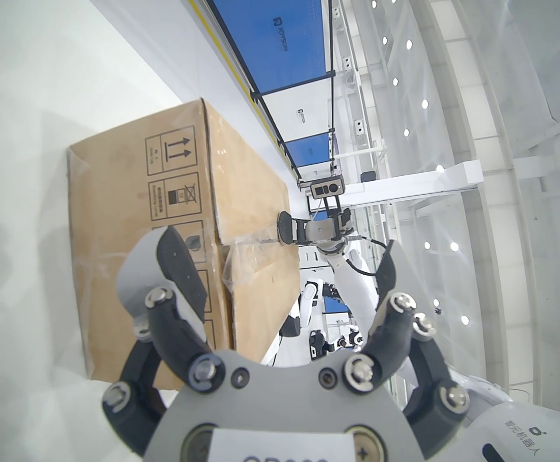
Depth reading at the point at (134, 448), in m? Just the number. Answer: 0.05
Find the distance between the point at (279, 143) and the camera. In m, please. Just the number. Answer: 3.78
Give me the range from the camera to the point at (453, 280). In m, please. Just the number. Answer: 4.95
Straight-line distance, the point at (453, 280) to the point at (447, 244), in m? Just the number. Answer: 0.90
